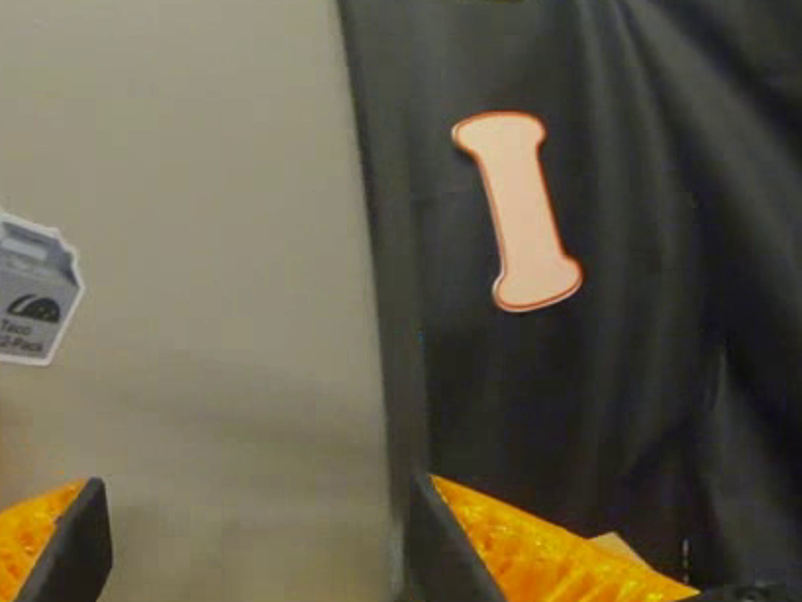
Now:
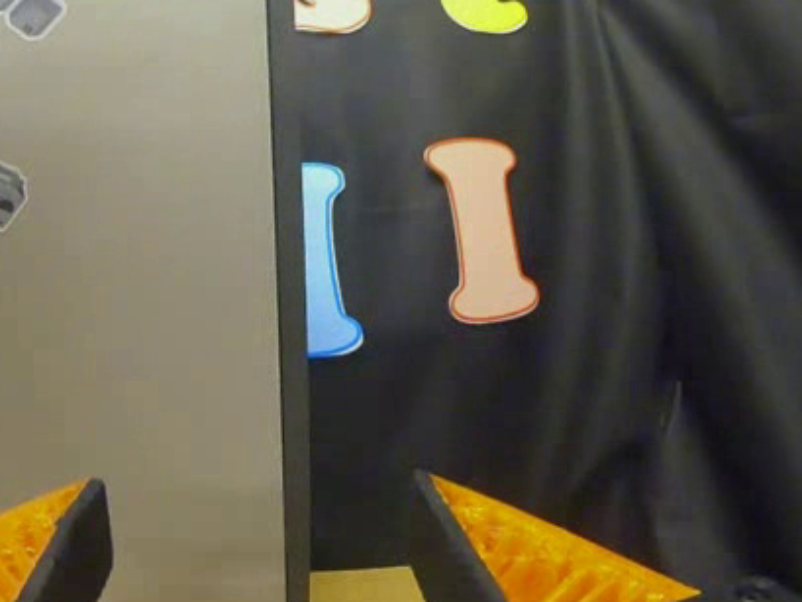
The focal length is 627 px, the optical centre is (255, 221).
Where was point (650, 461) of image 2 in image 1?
[701, 442]
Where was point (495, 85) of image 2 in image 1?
[513, 54]
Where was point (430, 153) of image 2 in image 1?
[457, 131]
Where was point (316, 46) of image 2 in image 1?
hidden
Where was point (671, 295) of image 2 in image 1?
[712, 266]
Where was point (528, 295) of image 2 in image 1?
[571, 276]
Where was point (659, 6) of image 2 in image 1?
out of view
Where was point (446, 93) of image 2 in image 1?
[463, 65]
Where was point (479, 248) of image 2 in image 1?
[517, 229]
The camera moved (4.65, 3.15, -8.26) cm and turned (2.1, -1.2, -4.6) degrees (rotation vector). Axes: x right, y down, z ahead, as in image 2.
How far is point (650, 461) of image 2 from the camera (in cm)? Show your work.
Same point in image 1: (701, 442)
Lens distortion: too large to triangulate
Estimated depth ≈ 85.0 cm
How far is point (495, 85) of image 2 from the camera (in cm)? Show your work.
Same point in image 1: (513, 54)
Lens distortion: too large to triangulate
Estimated depth ≈ 101.4 cm
